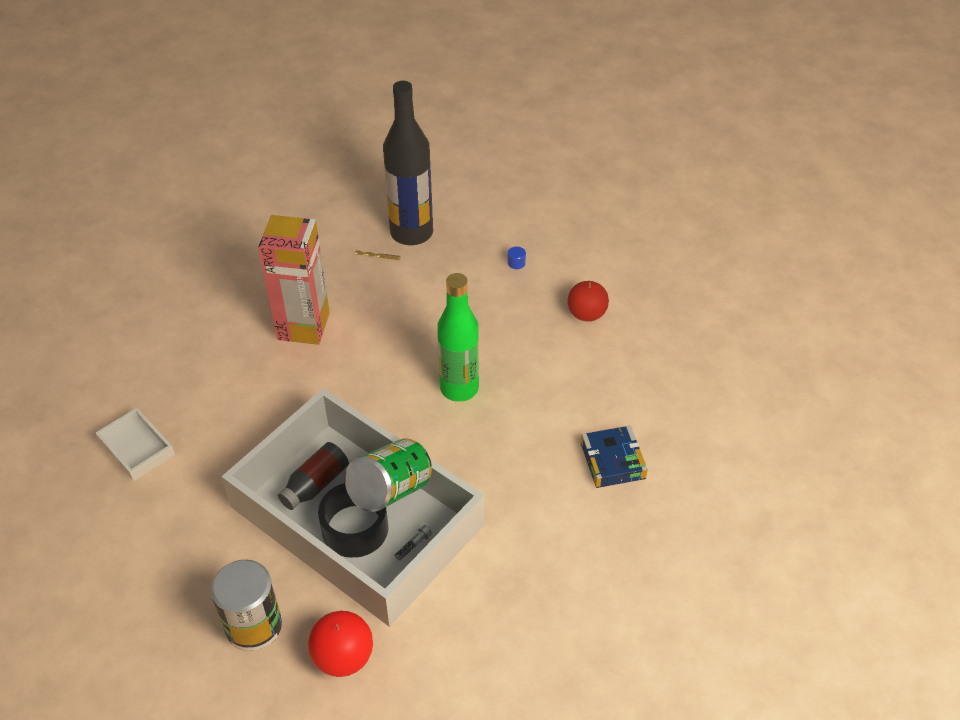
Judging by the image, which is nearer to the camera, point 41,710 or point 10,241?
point 41,710

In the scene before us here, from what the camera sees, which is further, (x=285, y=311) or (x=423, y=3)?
(x=423, y=3)

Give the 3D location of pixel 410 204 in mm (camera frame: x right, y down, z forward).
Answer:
(-116, -259, 1875)

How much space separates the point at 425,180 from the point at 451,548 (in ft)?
2.130

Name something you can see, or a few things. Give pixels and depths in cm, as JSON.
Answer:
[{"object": "bottle", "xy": [313, 475], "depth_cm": 157.2}]

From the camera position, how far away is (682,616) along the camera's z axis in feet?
4.855

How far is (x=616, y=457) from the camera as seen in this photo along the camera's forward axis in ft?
5.306

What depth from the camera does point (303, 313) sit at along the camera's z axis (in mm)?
1742

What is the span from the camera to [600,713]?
4.570 feet

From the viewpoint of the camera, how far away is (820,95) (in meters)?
2.226

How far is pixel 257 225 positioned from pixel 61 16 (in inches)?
32.89

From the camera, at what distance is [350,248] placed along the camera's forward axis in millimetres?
1941

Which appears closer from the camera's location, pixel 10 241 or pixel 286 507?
pixel 286 507

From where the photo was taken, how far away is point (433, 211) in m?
2.003

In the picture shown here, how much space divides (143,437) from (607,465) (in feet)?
2.250

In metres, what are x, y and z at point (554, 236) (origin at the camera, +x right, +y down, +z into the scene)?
(0.130, -0.215, 1.960)

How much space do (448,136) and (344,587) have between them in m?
0.985

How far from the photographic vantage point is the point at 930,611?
58.43 inches
